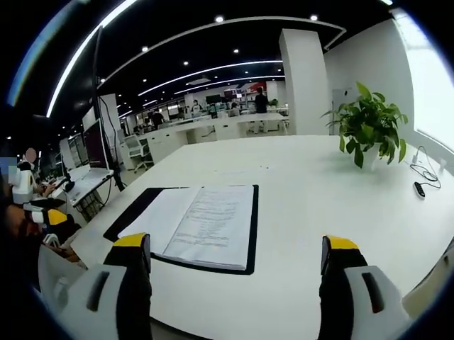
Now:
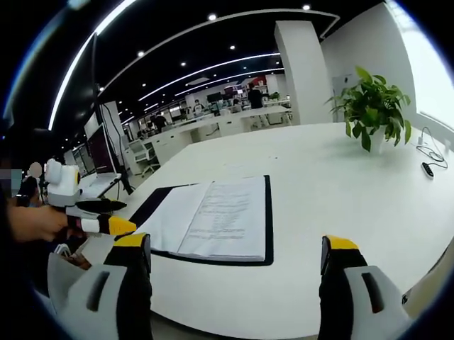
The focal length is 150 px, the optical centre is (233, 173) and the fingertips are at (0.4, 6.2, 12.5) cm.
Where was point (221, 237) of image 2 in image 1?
[206, 244]
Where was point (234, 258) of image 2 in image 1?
[217, 265]
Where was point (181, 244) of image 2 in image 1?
[167, 246]
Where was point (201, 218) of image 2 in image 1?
[188, 223]
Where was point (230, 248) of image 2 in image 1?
[213, 255]
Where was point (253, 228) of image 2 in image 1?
[237, 237]
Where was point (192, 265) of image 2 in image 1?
[177, 268]
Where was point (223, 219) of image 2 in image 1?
[209, 225]
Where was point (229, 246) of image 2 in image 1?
[213, 253]
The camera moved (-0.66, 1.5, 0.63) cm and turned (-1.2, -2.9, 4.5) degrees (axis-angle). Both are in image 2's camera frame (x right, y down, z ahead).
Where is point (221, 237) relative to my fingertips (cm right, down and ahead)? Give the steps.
Same point in image 1: (206, 244)
Lens distortion: small
With the camera's turn undone = (206, 244) rotated by (1.2, 2.9, -4.5) degrees = (219, 241)
Parallax in y = 241 - 237 = 4 px, too small to triangulate
Estimated depth ≈ 29.3 cm
Right of the camera ≈ -2.4 cm
Down from the camera ≈ 13.4 cm
From the fingertips = (right, down, depth) - fingertips = (-2.4, 13.4, 29.3) - (0.4, 6.2, 12.5) = (-2.8, 7.2, 16.8) cm
If I closed now, would that point be between the fingertips? no
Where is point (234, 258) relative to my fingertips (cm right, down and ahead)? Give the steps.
Same point in image 1: (217, 265)
Lens distortion: too large to triangulate
Estimated depth ≈ 24.6 cm
Right of the camera ≈ 0.2 cm
Down from the camera ≈ 15.8 cm
From the fingertips = (right, down, depth) - fingertips = (0.2, 15.8, 24.6) - (0.4, 6.2, 12.5) = (-0.2, 9.6, 12.1) cm
If I closed now, would that point be between the fingertips? no
